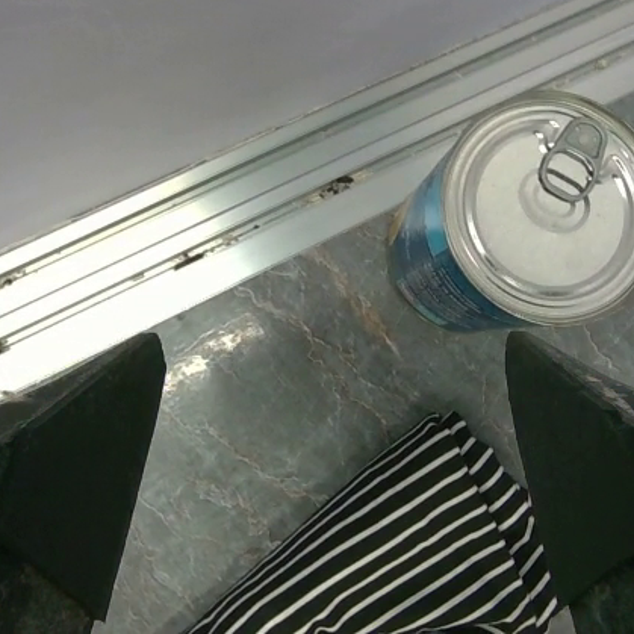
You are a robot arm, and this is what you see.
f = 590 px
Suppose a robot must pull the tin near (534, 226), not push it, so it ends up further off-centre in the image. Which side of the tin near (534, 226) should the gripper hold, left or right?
right
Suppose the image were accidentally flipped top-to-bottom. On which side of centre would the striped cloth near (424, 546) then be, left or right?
right
